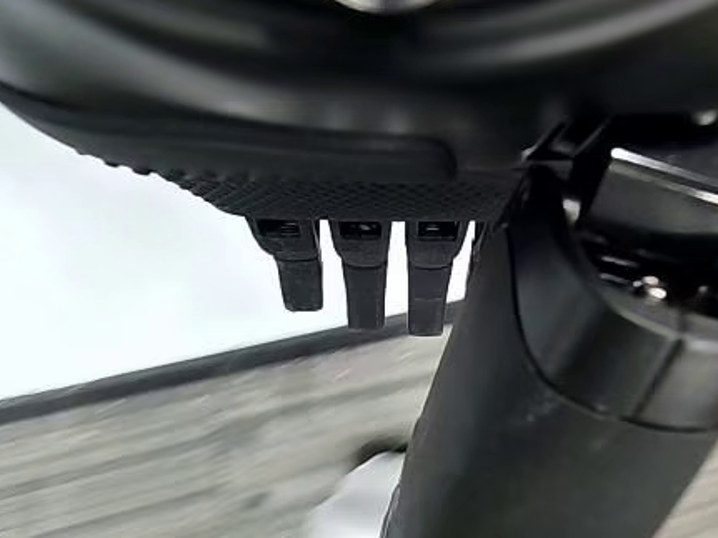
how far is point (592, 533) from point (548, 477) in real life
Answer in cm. Close to 1.2 cm.
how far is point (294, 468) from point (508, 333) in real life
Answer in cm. Close to 58.0 cm.
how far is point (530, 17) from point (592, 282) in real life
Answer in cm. Close to 2.8 cm.
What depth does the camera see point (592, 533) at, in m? Somewhere near 0.068 m.
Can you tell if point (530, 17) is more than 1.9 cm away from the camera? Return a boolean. True
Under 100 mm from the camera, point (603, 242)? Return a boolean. True
